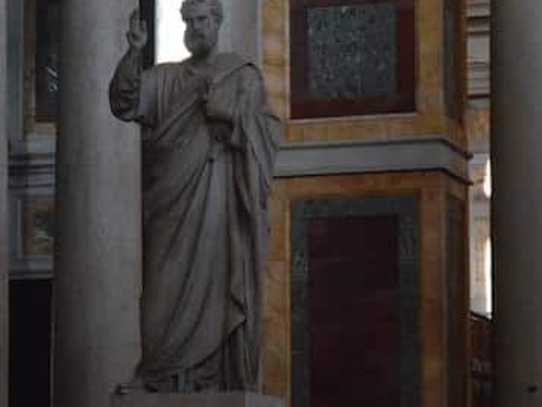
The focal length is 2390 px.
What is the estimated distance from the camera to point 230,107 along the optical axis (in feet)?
41.6

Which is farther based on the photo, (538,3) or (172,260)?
(538,3)

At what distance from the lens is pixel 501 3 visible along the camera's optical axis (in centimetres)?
1866

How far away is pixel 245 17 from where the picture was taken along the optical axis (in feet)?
67.4

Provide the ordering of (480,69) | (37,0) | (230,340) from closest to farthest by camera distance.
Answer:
1. (230,340)
2. (37,0)
3. (480,69)

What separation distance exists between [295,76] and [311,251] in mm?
1596

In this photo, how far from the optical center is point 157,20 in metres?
20.5

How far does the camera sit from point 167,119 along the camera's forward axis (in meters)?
12.8

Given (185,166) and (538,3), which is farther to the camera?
(538,3)

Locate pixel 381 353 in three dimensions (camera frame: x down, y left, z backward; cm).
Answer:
(132, -98, -2116)

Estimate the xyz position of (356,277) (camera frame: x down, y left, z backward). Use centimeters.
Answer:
(66, -76, -2137)

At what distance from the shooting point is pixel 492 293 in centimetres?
1832

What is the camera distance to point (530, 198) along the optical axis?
1831cm

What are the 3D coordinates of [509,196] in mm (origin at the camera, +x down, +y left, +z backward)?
(-52, -1833, -18405)

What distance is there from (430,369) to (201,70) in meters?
8.60

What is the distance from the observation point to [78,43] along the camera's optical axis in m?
19.6

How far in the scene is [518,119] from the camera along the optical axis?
18.4m

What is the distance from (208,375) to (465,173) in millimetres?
9516

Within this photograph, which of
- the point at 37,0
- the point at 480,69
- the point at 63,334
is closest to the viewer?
the point at 63,334

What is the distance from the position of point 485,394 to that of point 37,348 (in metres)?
6.41

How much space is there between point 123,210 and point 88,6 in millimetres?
1717

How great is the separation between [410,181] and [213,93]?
28.9 feet

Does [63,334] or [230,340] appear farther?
[63,334]
